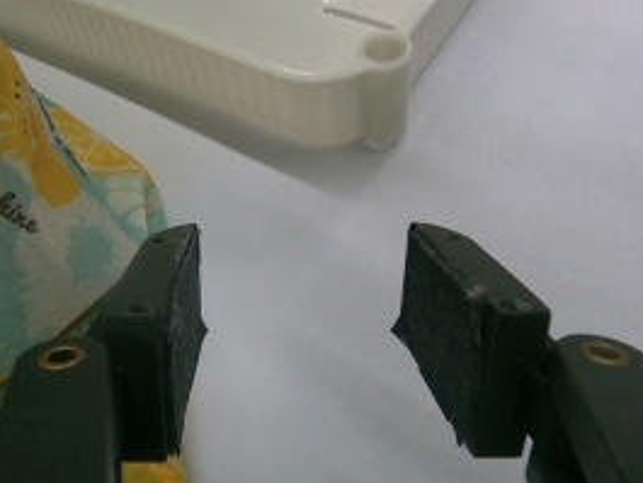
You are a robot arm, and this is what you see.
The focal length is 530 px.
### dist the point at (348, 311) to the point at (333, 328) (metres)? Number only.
0.007

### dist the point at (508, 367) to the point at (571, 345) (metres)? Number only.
0.009

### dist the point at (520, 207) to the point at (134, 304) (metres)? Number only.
0.138

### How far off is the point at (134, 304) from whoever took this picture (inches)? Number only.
2.9

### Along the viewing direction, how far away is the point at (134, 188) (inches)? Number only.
6.8

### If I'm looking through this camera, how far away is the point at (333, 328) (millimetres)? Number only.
162

